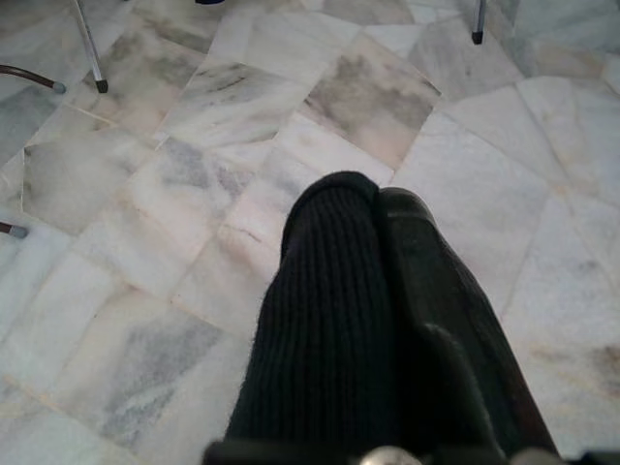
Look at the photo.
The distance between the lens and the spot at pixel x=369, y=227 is 7.2 centimetres.
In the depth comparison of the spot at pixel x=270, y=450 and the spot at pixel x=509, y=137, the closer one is the spot at pixel x=270, y=450.
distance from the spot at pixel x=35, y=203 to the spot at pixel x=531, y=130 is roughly 118.2 centimetres
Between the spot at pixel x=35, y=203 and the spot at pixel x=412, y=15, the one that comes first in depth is the spot at pixel x=35, y=203.
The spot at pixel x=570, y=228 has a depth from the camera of 82.8 centimetres.
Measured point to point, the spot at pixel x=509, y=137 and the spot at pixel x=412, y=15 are 52.2 centimetres apart.
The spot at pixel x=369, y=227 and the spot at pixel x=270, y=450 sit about 4.2 centimetres from each other.
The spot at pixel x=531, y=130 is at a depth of 94.6 centimetres.
